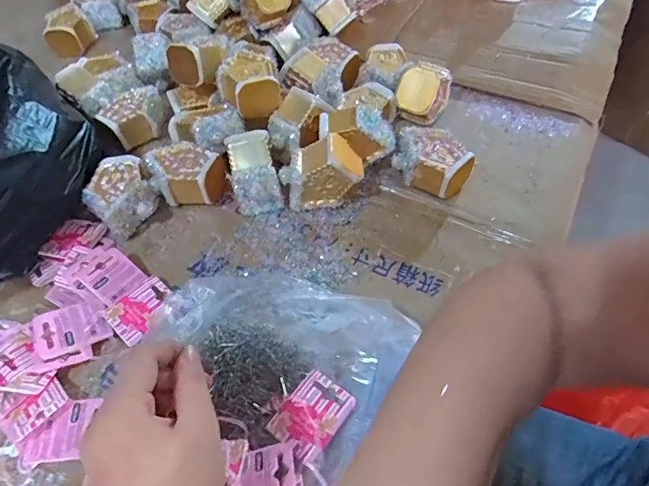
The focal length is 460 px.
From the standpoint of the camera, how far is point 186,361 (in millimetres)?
299

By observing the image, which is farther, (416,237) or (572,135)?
(572,135)

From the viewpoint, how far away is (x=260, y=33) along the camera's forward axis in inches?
25.75

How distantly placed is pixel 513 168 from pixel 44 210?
50.6cm

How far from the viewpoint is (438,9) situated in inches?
28.00

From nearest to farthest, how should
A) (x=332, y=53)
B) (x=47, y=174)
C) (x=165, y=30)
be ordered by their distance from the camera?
(x=47, y=174) → (x=332, y=53) → (x=165, y=30)

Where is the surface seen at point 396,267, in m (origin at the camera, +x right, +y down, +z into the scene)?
(0.073, 0.025, 0.462)

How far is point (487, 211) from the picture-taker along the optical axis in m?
0.497

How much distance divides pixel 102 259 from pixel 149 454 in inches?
10.55

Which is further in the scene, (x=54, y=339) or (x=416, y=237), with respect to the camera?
(x=416, y=237)

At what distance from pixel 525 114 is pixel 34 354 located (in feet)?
1.977

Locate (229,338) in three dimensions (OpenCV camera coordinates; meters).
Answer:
(-0.084, 0.084, 0.404)

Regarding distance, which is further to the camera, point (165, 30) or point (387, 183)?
point (165, 30)

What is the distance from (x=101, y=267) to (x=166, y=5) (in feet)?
1.620

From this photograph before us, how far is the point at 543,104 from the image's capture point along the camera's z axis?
590 millimetres

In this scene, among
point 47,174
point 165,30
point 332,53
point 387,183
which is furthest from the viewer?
point 165,30

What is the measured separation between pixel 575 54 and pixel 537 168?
0.209 metres

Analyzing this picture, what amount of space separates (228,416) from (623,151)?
63.53 inches

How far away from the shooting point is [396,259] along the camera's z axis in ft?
1.530

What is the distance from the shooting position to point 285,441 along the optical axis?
34.9 cm

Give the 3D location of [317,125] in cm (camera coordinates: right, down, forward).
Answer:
(-0.8, -13.3, 52.0)

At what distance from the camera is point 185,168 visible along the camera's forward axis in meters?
0.501

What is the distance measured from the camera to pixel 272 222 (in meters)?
0.503
